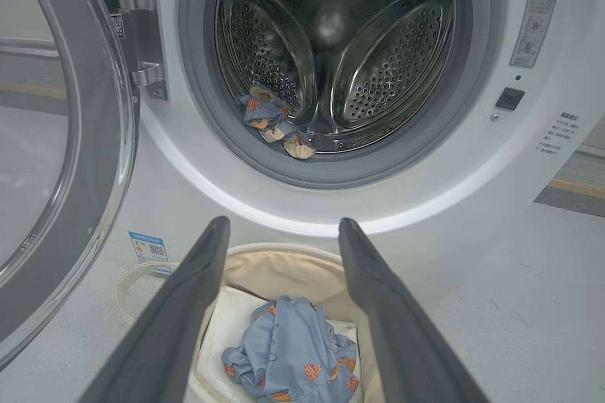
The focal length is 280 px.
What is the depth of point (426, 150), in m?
0.347
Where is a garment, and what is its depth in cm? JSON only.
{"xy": [291, 364], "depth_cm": 34.8}
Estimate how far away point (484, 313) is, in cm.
64.4
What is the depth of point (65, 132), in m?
0.234
